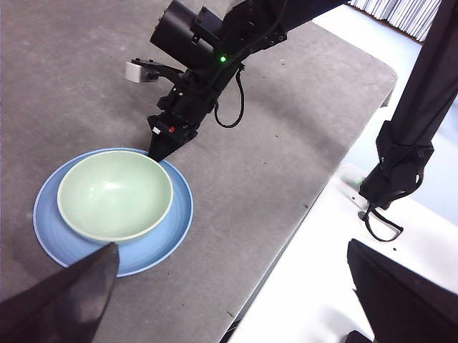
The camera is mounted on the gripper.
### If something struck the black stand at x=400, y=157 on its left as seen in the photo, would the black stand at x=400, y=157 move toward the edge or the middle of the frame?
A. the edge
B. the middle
A

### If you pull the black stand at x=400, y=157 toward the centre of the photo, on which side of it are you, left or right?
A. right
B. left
B

